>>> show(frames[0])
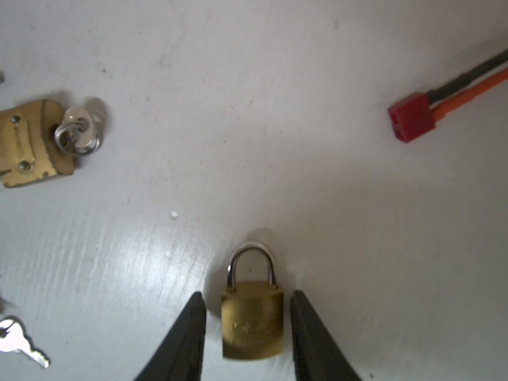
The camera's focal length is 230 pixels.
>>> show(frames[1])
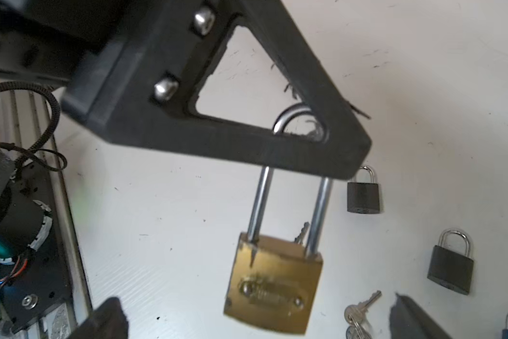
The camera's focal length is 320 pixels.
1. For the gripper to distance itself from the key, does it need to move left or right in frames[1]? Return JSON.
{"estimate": "left"}
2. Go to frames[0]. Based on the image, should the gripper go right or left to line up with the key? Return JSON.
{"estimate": "left"}
